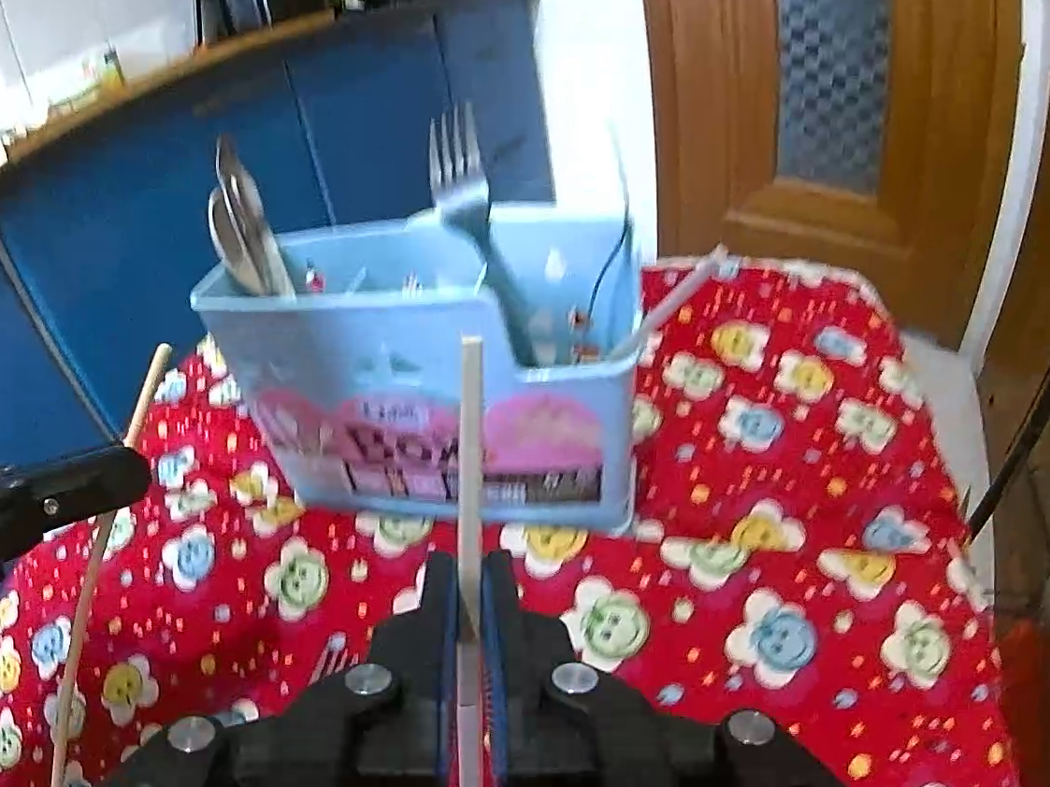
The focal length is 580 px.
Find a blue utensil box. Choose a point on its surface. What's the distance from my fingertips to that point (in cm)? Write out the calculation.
Where the fingertips would meet: at (468, 581), depth ≈ 12.9 cm
Blue utensil box: at (350, 375), depth ≈ 22.5 cm
Ahead = object depth - fingertip depth = 22.5 - 12.9 = 9.6 cm
Right of the fingertips ≈ -4.6 cm
Down from the fingertips ≈ -5.6 cm
Distance = √(ahead² + right² + down²) = √(9.6² + (-4.6)² + (-5.6)²) = 12.0 cm
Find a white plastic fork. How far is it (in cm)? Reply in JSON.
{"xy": [459, 180], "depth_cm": 23.0}
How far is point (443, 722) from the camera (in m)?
0.074
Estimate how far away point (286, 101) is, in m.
0.703
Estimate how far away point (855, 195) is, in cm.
100.5
